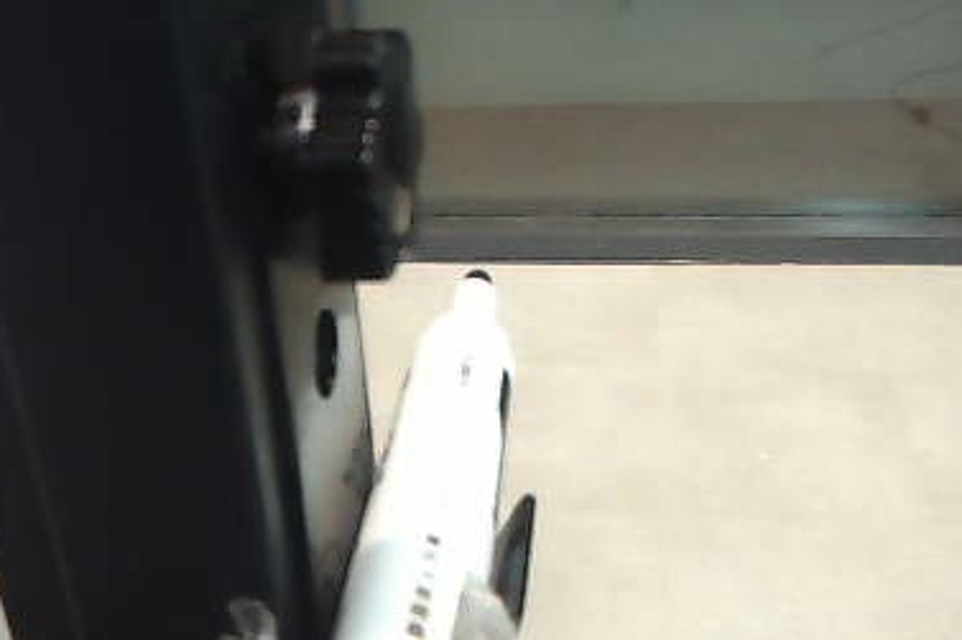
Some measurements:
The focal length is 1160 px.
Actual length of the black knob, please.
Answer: 0.021 metres
